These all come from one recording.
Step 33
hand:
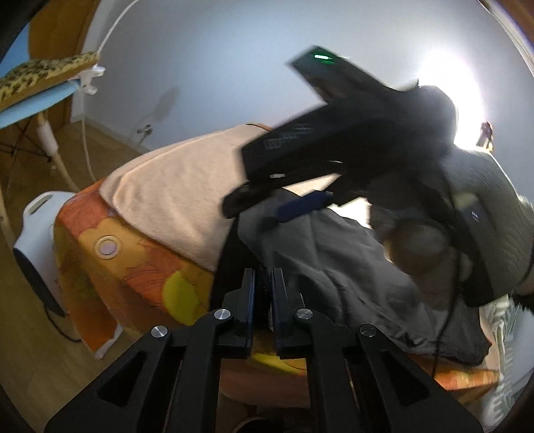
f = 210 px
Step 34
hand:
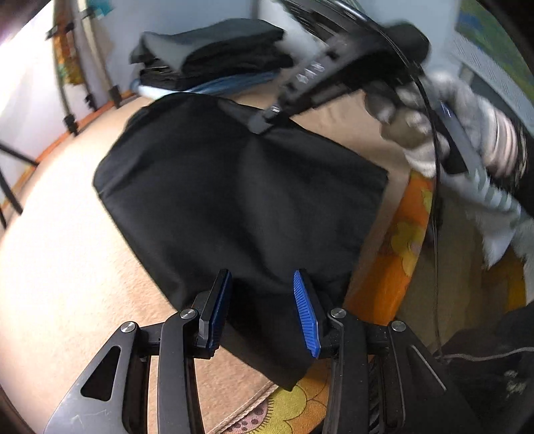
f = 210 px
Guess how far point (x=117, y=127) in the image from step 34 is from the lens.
25.4 cm
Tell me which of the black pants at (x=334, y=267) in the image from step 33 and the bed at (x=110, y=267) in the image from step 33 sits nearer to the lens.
The bed
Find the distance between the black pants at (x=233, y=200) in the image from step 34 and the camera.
15.3 cm
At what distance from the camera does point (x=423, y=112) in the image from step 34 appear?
10.2 cm
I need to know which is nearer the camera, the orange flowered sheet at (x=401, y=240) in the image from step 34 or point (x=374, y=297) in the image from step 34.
Point (x=374, y=297) in the image from step 34
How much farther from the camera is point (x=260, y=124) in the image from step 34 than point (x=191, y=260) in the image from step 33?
2.7 cm
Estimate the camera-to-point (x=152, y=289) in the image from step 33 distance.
12.3 cm
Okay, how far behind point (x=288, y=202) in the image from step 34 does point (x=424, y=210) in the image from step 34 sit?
3.5 cm
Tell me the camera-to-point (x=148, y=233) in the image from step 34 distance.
13.8 cm
